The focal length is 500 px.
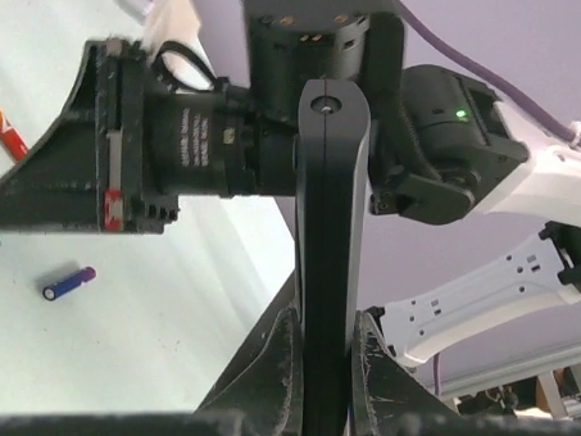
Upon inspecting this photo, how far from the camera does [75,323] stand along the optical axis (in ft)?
1.157

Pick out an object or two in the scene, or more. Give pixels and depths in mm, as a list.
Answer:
- remote control (330, 228): 88 mm
- blue-purple battery (69, 281): 355 mm

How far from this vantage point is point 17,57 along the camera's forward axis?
405mm

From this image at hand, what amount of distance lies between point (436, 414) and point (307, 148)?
46mm

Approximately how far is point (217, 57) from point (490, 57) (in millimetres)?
420

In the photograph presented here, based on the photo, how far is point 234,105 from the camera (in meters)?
0.267

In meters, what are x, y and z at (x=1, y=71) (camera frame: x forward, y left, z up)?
(0.386, 0.207, 0.105)

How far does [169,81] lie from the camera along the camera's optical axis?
0.957ft

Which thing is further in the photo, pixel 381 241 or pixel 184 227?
pixel 381 241

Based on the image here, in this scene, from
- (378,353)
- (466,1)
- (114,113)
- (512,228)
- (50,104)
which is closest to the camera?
(378,353)

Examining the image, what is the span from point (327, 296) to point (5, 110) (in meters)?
0.358

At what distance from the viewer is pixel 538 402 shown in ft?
3.600

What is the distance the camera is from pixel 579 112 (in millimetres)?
702

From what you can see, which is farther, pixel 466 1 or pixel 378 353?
pixel 466 1

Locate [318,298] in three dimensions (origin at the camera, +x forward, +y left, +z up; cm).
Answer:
(9.6, -0.6, -1.6)

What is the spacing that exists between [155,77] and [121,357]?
0.699ft

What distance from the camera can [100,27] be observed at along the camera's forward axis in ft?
1.735

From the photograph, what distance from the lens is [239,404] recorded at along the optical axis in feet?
0.262
